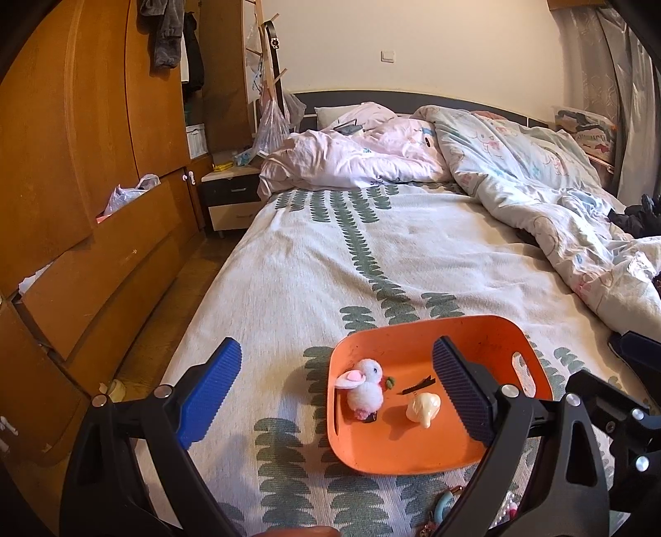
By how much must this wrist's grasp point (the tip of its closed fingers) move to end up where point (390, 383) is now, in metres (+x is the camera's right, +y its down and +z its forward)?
(0.060, 0.082, 0.106)

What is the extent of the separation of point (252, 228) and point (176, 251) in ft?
2.00

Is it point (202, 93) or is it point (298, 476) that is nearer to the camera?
point (298, 476)

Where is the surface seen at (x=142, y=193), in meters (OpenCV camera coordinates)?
(-0.732, -0.291, 0.756)

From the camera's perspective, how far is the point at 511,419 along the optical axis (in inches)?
2.00

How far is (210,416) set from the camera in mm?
75

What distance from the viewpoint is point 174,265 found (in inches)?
40.80

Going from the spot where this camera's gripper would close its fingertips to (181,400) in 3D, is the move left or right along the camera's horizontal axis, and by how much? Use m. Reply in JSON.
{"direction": "left", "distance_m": 0.048}

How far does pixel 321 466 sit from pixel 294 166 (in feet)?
2.86

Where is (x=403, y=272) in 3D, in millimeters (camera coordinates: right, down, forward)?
(124, 6, 434)

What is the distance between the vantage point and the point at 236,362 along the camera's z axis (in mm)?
106

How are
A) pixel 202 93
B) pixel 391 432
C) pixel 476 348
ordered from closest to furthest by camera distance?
pixel 391 432 < pixel 476 348 < pixel 202 93

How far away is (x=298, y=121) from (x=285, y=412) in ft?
4.56

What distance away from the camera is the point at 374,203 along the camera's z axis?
70.7 centimetres

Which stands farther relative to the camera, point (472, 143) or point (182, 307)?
point (182, 307)

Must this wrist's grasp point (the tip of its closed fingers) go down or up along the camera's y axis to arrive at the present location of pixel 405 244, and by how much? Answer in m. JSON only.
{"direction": "up", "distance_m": 0.085}

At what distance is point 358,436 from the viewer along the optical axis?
8.30 inches

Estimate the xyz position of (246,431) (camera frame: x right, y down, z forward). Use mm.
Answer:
(-87, 164, 211)

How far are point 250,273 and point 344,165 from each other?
527mm

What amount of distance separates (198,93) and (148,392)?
1.80 meters

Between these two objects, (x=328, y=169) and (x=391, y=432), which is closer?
(x=391, y=432)

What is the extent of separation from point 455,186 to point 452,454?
87.6 centimetres

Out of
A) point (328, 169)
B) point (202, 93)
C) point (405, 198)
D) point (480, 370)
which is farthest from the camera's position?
point (202, 93)

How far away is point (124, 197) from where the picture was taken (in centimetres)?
68.5

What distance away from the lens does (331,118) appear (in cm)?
120.1

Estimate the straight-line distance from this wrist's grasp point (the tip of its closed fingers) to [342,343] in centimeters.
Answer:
11.6

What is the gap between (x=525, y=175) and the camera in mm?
879
